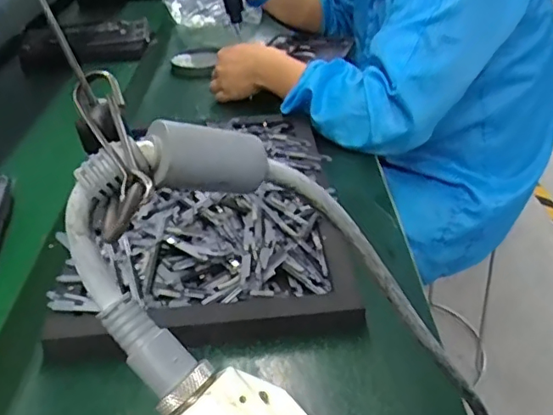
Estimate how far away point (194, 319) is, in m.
0.59
